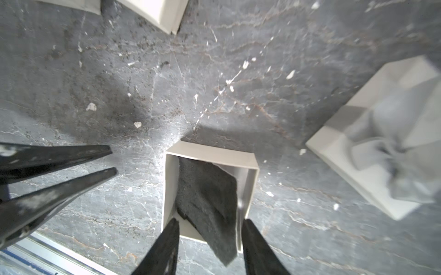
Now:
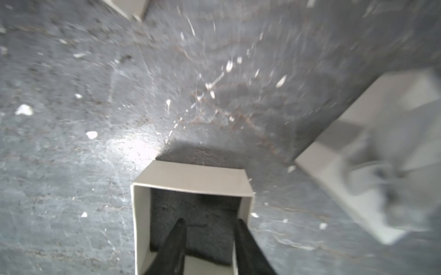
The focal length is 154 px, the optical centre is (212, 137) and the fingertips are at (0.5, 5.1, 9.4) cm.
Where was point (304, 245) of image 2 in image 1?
[318, 224]
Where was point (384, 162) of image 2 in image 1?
[386, 138]
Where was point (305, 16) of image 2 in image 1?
[310, 16]
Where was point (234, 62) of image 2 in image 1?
[249, 61]
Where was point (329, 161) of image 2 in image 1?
[332, 139]
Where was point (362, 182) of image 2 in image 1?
[365, 157]
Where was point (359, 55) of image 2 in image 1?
[364, 45]
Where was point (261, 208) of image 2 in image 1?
[276, 188]
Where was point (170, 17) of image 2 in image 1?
[198, 29]
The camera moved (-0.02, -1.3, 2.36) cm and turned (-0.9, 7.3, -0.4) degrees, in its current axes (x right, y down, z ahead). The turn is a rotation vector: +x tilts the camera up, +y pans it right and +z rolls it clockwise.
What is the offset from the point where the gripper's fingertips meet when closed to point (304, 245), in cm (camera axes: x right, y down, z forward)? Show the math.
Same point in image 1: (318, 224)
Lens distortion: small
Corrected for the turn = (318, 224) rotated by (0.9, -7.3, 0.4) degrees = (290, 215)
Parallax in y = 215 − 245 = -30 px
Pixels from centre = 215 − 137 = 78 px
Depth = (focal length × move down − pixels from centre × move ahead) / parallax = (154 × (-1.3) − 78 × 2.36) / (-30) = (-200.2 − 184.08) / (-30) = -384.28 / (-30) = 12.8 cm
Right of the camera ≈ 7.6 cm
Down from the camera ≈ 8.4 cm
Offset = (right, down, depth) − fingertips = (7.6, 8.4, 12.8) − (0.5, 5.1, 9.4) = (7.1, 3.3, 3.4) cm
If I closed now, would that point be between the fingertips? no
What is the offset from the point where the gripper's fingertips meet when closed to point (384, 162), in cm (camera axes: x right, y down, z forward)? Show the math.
Same point in image 1: (386, 138)
Lens distortion: small
Corrected for the turn = (386, 138) rotated by (0.9, -7.3, 0.4) degrees = (347, 137)
Parallax in x = 347 − 384 = -37 px
Pixels from centre = 347 − 212 = 135 px
Depth = (focal length × move right − pixels from centre × move ahead) / parallax = (154 × (-0.02) − 135 × 2.36) / (-37) = (-3.08 − 318.6) / (-37) = -321.68 / (-37) = 8.7 cm
Right of the camera = (x − centre x) × depth / focal length = (384 − 212) × 8.7 / 154 = 9.7 cm
Down from the camera = (y − centre y) × depth / focal length = (162 − 137) × 8.7 / 154 = 1.4 cm
Offset = (right, down, depth) − fingertips = (9.7, 1.4, 8.7) − (0.5, 5.1, 9.4) = (9.2, -3.7, -0.7) cm
If I closed now, would that point be between the fingertips? no
